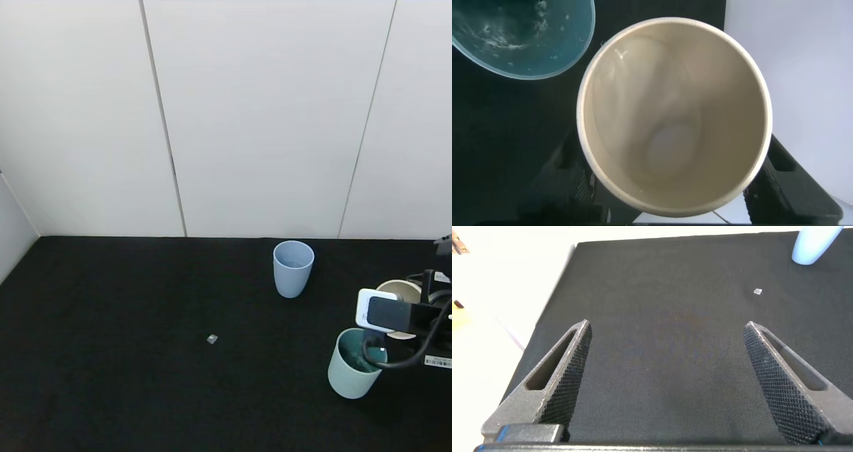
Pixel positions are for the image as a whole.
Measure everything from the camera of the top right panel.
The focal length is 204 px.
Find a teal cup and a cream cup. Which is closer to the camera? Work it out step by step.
Teal cup: at (527, 38), depth ≈ 17.4 cm
Cream cup: at (674, 113), depth ≈ 12.0 cm
Comparison: 12.0 < 17.4
Answer: cream cup
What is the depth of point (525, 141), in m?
0.226
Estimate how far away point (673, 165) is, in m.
0.117
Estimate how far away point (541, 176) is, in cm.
7.3
